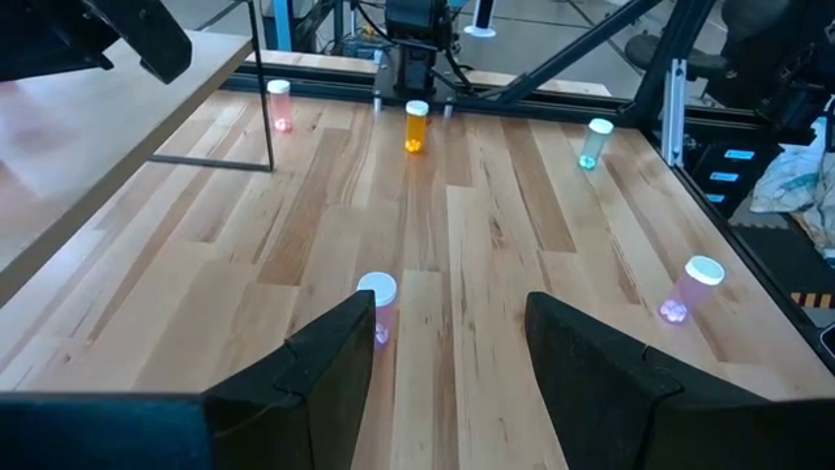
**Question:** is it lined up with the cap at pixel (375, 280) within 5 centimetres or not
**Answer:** No

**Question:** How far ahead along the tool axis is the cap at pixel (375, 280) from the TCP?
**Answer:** Roughly 17.3 centimetres

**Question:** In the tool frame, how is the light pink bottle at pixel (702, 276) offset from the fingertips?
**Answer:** 21.6 centimetres right, 8.8 centimetres down, 21.0 centimetres forward

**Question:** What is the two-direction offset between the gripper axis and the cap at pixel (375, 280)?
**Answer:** 4.3 centimetres left, 7.4 centimetres down

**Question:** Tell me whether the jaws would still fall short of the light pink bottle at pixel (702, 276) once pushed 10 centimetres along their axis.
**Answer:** Yes

